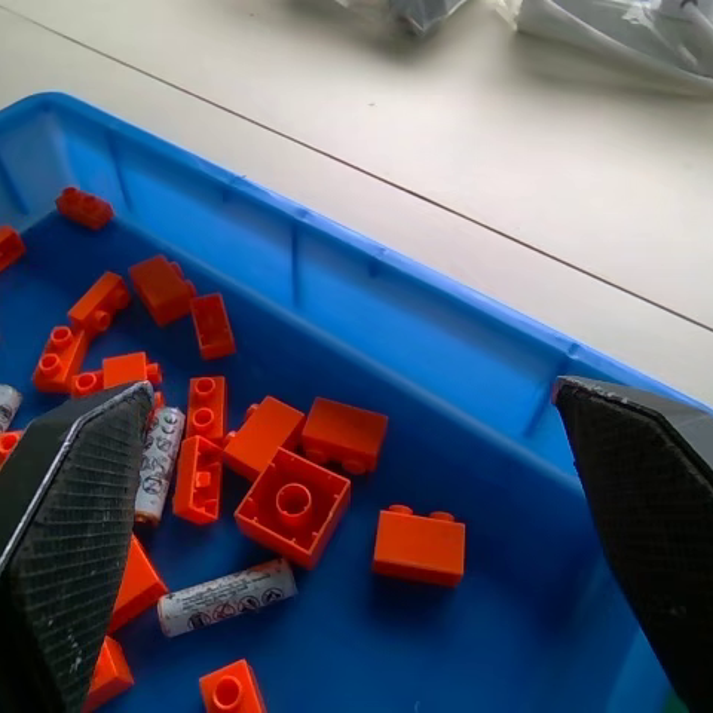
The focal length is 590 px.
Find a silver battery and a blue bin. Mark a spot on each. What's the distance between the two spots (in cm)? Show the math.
Silver battery: pixel (244, 593), depth ≈ 19.5 cm
Blue bin: pixel (342, 320), depth ≈ 25.7 cm
Difference in the image plane ≈ 10.1 cm
Depth difference = 25.7 - 19.5 = 6.2 cm
Straight-line distance = sqrt(difference in the image plane^2 + depth difference^2) = sqrt(10.1^2 + 6.2^2) = 11.9 cm
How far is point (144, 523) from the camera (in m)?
0.217
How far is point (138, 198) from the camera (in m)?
0.296
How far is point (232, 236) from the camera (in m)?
0.269
